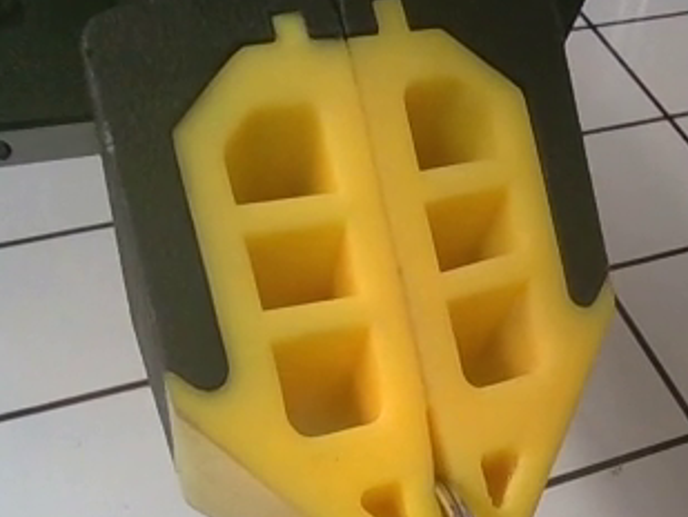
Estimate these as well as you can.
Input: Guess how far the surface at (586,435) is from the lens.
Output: Roughly 14 inches from the viewpoint.
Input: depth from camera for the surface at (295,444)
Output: The surface at (295,444) sits about 3 inches away.
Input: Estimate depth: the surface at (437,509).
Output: Close to 4 inches.
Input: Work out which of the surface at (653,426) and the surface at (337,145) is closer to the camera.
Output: The surface at (337,145).
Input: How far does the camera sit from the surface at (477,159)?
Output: I'd say 4 inches.
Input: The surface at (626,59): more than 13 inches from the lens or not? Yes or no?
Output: yes
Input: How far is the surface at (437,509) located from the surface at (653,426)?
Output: My estimate is 12 inches.
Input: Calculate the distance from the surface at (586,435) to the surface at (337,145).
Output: About 11 inches.
